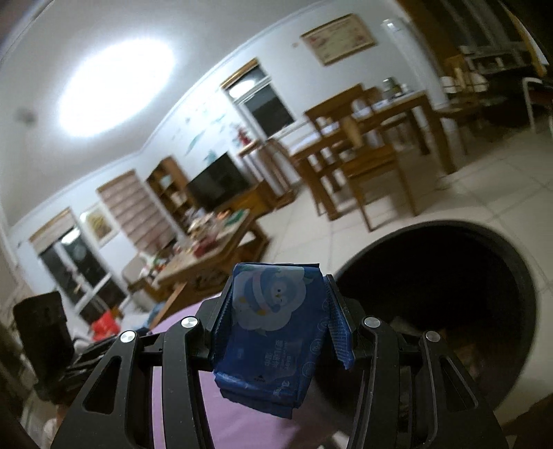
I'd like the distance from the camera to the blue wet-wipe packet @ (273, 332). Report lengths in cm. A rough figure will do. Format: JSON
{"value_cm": 10}
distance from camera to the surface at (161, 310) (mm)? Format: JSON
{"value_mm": 1010}
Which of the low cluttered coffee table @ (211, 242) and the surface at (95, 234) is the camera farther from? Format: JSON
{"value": "surface at (95, 234)"}
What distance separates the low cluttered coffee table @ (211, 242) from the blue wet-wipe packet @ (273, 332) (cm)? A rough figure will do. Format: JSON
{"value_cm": 196}
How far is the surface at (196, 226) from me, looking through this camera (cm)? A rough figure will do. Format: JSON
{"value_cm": 239}
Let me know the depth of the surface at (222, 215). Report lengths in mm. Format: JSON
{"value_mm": 2305}
